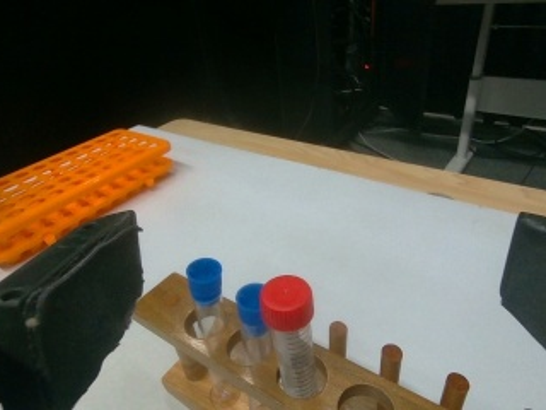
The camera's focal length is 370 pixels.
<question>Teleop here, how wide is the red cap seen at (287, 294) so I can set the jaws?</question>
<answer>0.019 m</answer>
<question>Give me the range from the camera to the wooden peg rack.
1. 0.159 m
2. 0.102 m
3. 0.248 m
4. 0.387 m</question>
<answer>1. 0.159 m</answer>
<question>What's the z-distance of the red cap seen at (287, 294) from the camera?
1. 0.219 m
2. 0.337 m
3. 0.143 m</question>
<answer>3. 0.143 m</answer>
